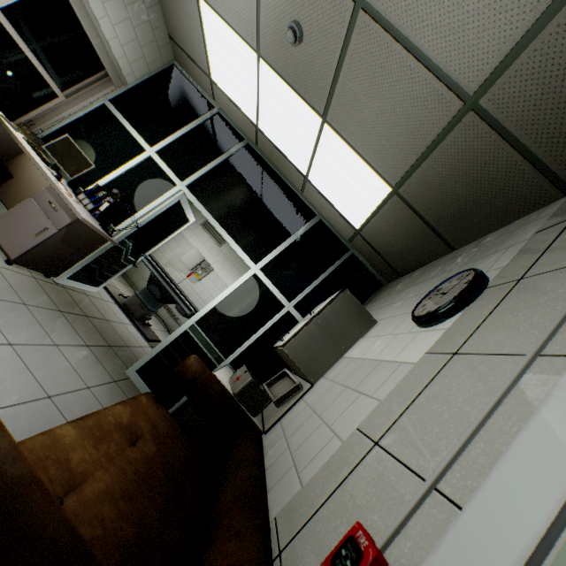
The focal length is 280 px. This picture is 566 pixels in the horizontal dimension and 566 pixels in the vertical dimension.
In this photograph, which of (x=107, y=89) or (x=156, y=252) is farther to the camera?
(x=156, y=252)

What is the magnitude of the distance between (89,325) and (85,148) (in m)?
2.53

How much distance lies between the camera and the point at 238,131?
430 centimetres

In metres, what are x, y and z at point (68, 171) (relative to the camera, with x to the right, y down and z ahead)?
(-2.78, -1.45, 3.67)

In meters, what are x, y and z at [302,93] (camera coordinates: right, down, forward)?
(0.20, -1.88, 2.81)

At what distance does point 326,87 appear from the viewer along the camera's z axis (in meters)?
2.53

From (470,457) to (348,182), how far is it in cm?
293

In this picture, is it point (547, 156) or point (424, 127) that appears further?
point (424, 127)

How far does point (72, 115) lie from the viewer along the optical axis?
403cm

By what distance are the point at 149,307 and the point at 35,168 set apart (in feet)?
8.54

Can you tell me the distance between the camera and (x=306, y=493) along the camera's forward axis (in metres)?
1.13

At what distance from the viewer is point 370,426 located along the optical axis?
46.7 inches

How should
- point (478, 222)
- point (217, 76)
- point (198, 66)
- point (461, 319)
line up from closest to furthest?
point (461, 319) → point (478, 222) → point (217, 76) → point (198, 66)

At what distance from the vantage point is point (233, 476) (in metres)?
1.36

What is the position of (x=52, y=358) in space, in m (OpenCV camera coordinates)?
(-1.96, 0.64, 2.41)

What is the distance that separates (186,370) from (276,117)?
9.91ft

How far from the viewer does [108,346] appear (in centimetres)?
351

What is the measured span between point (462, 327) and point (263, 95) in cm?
331

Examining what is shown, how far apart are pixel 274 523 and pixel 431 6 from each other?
2702 millimetres

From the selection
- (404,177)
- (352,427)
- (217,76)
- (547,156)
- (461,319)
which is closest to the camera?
(352,427)

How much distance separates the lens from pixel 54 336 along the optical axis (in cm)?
267

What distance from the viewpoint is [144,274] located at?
23.9 feet

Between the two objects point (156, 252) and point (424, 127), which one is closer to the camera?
point (424, 127)
